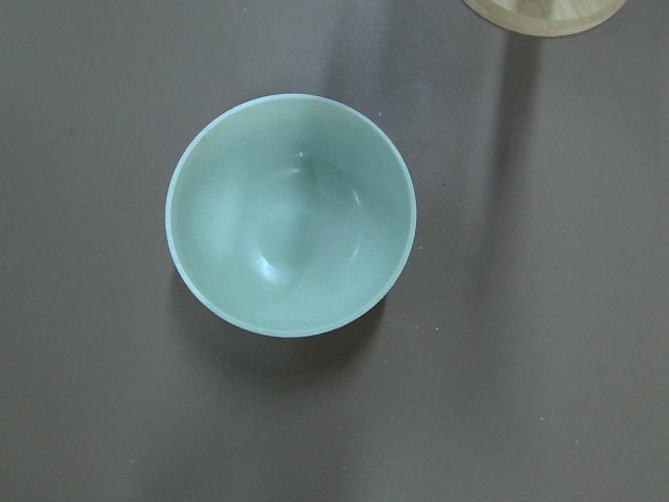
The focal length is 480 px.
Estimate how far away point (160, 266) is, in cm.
31.0
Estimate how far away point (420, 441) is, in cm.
29.2
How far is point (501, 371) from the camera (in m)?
0.301
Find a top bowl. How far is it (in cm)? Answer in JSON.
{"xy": [291, 206], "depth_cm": 31.4}
